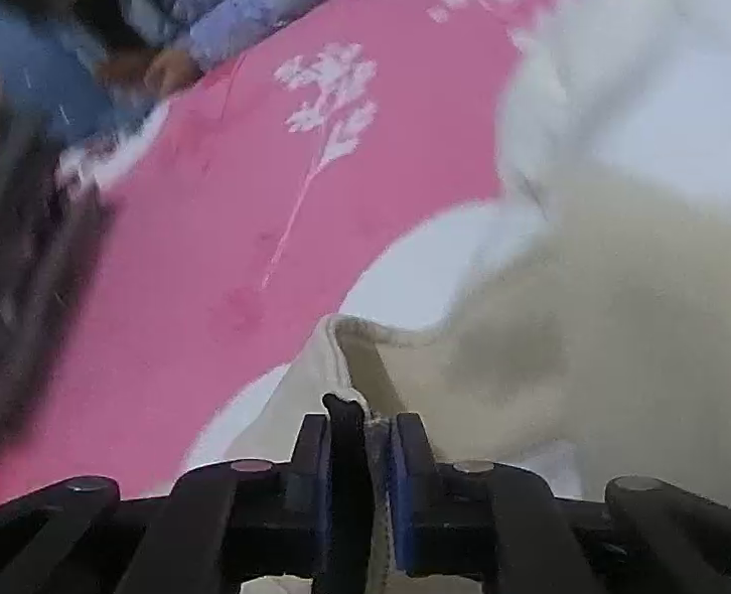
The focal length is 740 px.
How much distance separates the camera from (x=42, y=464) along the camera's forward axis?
1.286 feet

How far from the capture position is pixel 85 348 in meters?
0.452

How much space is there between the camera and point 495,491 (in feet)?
0.303

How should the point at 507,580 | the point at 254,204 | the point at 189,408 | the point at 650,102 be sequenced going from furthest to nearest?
1. the point at 254,204
2. the point at 189,408
3. the point at 650,102
4. the point at 507,580

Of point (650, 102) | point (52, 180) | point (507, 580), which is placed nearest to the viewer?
point (507, 580)

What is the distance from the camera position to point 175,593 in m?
0.066

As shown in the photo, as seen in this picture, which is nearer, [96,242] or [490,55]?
[490,55]

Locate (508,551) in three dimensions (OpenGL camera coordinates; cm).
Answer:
(1.5, -2.7, -7.6)

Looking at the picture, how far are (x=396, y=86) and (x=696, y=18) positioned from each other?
0.228 meters

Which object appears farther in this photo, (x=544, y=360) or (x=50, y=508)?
(x=544, y=360)

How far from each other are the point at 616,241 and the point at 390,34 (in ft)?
1.148

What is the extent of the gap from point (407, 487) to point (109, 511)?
3.8 centimetres

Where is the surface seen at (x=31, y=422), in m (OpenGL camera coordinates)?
(-0.208, -0.081, -0.435)

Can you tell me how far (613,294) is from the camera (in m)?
0.140

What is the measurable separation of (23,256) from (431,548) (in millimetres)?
483

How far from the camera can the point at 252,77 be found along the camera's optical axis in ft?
1.861

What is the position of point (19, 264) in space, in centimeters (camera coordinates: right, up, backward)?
(-24.5, 2.1, -49.4)

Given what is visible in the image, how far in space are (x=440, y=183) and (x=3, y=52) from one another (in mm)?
1382

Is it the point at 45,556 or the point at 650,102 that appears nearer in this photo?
the point at 45,556

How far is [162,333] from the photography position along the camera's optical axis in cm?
39.7

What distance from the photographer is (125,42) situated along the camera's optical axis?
1070mm

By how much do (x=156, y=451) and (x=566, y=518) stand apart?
0.906 feet

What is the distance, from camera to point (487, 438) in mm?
203
